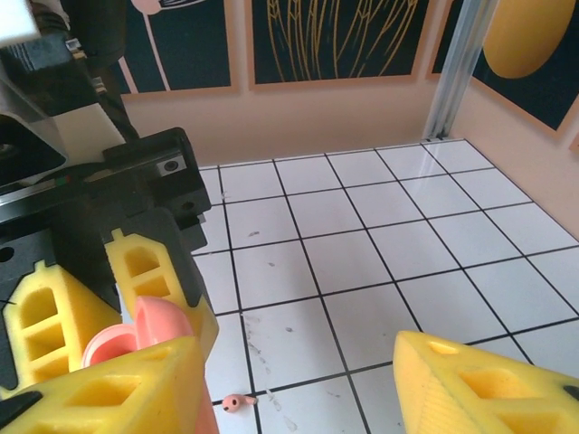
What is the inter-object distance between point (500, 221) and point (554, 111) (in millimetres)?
182

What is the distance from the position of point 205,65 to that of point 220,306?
40.5 centimetres

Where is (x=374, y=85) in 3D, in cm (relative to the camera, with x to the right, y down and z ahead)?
(16.7, -26.4, 69.4)

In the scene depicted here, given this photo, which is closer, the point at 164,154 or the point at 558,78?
the point at 164,154

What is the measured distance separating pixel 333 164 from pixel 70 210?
1.828ft

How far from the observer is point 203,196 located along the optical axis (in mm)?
167

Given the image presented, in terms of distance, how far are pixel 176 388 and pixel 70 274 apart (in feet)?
0.26

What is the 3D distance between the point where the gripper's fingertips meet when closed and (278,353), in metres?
0.32

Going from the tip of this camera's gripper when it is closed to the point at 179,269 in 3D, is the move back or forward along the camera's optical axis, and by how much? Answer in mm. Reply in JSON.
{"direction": "forward", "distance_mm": 34}

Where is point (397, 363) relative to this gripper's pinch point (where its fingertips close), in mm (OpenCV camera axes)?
(25, 1, -4)

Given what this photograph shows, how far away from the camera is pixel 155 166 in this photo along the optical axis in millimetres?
148

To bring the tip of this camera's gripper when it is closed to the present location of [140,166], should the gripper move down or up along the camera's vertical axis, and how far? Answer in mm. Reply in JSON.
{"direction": "up", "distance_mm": 56}

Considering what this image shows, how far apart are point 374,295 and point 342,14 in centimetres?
46.4

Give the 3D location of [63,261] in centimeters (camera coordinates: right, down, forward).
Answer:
(-8.1, 1.5, 12.8)

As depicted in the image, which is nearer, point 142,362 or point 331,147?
point 142,362

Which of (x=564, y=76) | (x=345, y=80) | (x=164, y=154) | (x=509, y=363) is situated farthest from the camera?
(x=345, y=80)

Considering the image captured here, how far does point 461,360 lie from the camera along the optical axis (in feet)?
0.23

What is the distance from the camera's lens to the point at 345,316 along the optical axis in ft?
1.39

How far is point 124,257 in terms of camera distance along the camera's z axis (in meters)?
0.12

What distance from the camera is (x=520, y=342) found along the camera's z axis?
405 mm

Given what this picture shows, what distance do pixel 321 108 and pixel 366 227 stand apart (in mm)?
287

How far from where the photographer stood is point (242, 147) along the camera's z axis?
714mm

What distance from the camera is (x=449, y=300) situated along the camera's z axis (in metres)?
0.45

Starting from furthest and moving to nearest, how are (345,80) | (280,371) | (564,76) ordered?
(345,80), (564,76), (280,371)

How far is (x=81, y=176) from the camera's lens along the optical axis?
0.14m

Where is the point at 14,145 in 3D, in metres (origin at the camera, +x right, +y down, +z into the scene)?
(-0.071, -0.019, 0.091)
